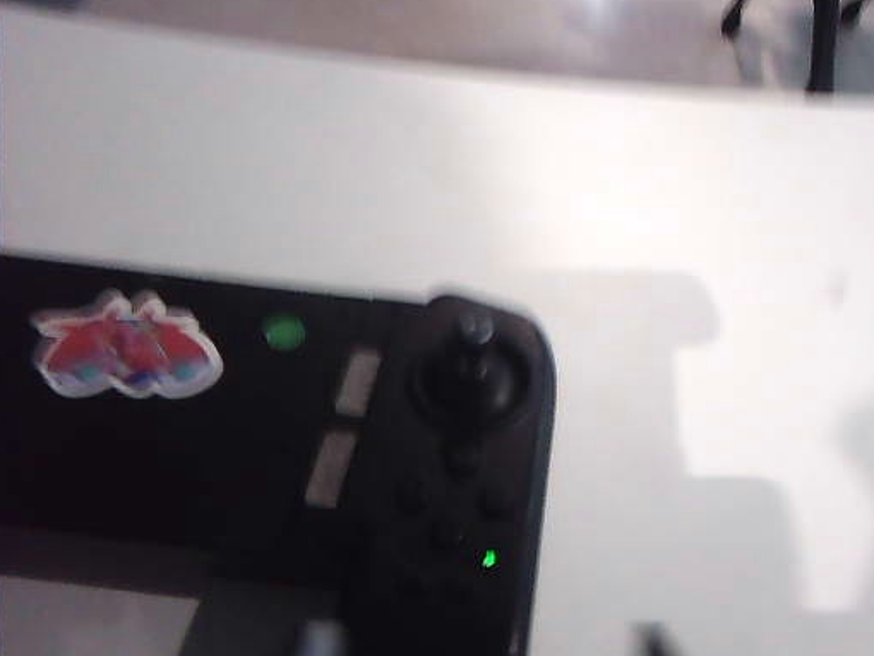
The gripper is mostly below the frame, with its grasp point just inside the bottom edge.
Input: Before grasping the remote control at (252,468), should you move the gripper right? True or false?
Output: false
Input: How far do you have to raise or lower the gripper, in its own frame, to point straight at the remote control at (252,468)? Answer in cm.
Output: down: 4.2 cm
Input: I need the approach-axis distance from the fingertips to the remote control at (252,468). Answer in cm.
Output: about 7.5 cm
